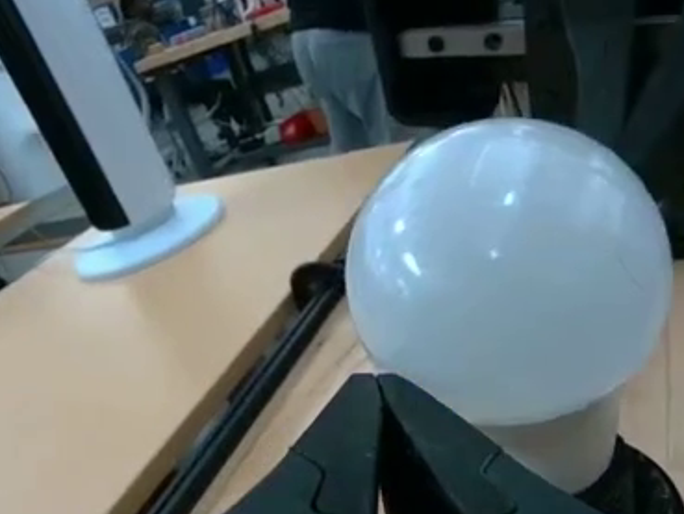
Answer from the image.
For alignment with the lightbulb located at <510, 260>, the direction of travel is right.
